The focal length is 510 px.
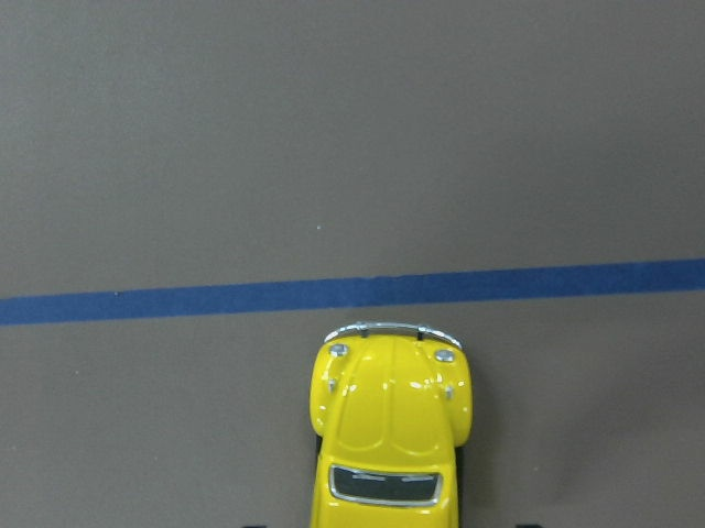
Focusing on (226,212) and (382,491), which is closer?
(382,491)

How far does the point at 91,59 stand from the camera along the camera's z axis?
0.624ft

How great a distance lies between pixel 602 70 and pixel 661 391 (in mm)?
109

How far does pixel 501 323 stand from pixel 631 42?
0.350 feet

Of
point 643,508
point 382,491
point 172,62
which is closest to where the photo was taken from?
point 382,491

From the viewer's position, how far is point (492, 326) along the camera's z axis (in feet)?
0.565

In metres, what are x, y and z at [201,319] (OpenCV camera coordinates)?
(-0.053, 0.019, 0.180)

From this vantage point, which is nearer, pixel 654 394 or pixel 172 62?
pixel 654 394

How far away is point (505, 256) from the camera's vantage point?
0.173 m

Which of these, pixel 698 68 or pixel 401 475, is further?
pixel 698 68

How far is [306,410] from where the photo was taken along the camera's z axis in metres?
0.176

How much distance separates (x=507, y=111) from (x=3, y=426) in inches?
8.32

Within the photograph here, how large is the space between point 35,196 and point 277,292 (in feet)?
0.319

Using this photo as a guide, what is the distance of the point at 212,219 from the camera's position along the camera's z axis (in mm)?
182

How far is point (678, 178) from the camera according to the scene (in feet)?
0.559

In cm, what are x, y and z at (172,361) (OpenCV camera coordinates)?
(-6.4, 3.4, 18.0)

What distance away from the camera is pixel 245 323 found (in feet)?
0.587

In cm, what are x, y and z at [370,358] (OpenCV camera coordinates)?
(0.5, 2.7, 14.8)

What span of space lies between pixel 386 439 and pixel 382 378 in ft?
0.053

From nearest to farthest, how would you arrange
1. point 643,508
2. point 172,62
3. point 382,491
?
point 382,491 → point 643,508 → point 172,62

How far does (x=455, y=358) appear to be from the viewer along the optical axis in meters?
0.153

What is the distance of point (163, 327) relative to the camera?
18.1 cm

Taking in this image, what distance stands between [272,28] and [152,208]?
0.257 ft
